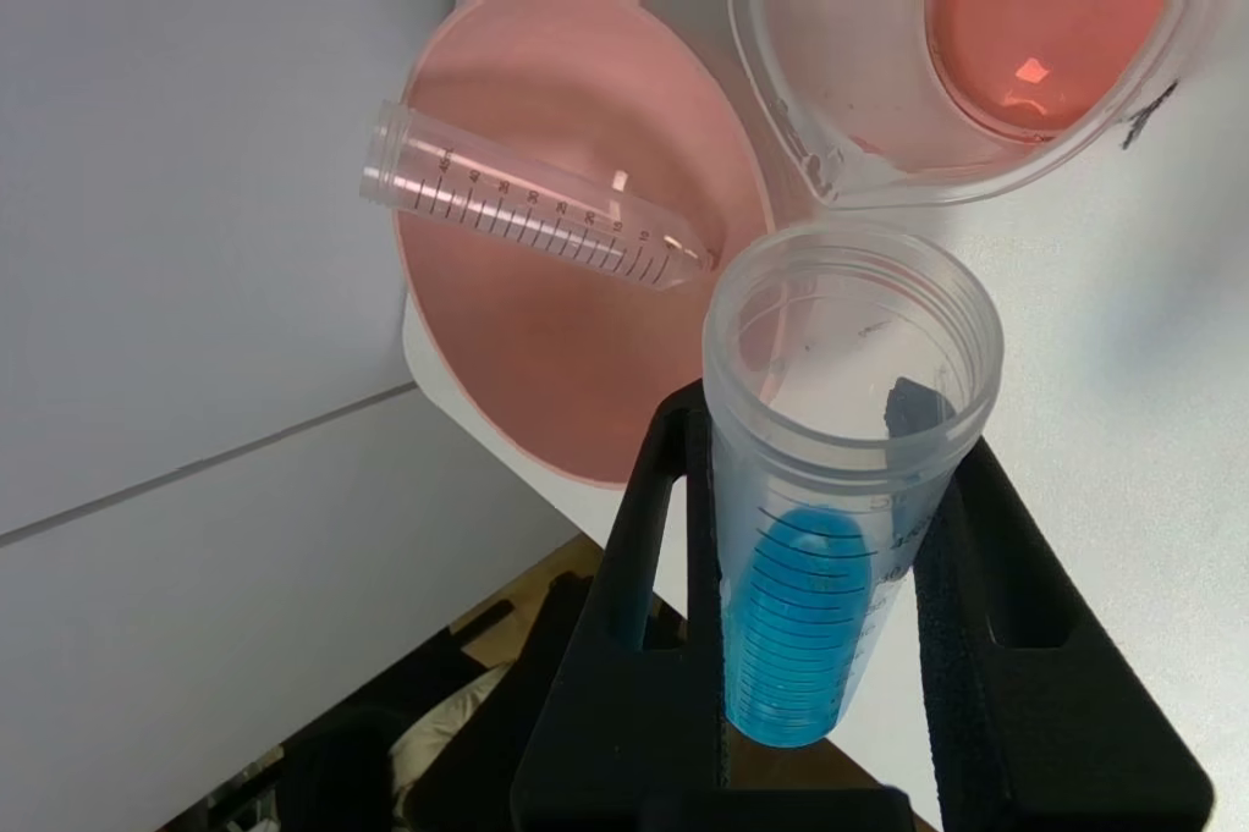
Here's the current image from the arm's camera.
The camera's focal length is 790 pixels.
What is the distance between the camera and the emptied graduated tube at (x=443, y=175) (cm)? 23.4 centimetres
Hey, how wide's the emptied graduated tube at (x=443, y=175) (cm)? 2.7 centimetres
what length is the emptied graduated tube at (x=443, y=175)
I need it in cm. 11.2 centimetres
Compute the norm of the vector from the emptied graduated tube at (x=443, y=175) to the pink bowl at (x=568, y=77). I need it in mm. 55 millimetres
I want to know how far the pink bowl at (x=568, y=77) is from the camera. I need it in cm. 25.6 centimetres
